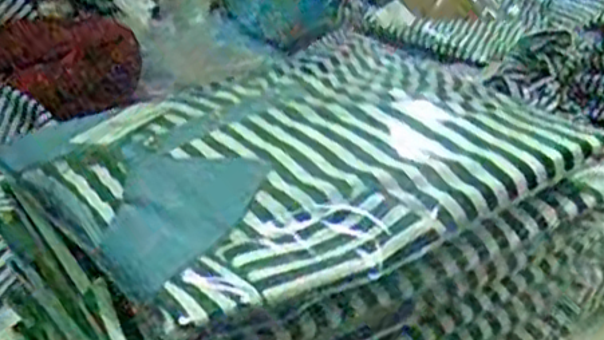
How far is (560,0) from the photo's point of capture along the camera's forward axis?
4.989ft

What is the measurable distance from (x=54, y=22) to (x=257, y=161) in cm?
100.5

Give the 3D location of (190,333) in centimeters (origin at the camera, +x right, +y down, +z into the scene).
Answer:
(-4.6, 6.8, 38.2)

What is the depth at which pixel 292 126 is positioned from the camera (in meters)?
0.52

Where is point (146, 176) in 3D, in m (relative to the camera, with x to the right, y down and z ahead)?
(-0.083, 0.003, 0.488)

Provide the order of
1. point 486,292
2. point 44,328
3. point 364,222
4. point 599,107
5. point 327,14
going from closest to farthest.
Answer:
point 364,222
point 486,292
point 44,328
point 599,107
point 327,14

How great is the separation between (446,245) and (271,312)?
9.7 centimetres

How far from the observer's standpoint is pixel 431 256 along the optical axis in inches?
17.53

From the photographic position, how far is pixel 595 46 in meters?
1.20

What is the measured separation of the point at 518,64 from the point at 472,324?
793mm

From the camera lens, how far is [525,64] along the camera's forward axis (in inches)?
48.15

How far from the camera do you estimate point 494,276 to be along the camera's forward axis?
0.50 m

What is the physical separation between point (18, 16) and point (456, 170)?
1053mm

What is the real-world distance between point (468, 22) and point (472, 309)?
1069 mm

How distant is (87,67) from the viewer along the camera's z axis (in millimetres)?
1471

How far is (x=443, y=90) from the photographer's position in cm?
55.4

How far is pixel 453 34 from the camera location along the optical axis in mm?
1468

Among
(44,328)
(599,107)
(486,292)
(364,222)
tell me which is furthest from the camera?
(599,107)

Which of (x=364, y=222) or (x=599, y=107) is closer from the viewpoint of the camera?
(x=364, y=222)

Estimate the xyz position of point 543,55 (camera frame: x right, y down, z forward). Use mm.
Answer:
(327, -155, 1218)

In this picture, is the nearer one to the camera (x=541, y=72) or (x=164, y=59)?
(x=541, y=72)

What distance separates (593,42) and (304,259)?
0.89m

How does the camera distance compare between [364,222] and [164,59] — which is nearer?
[364,222]
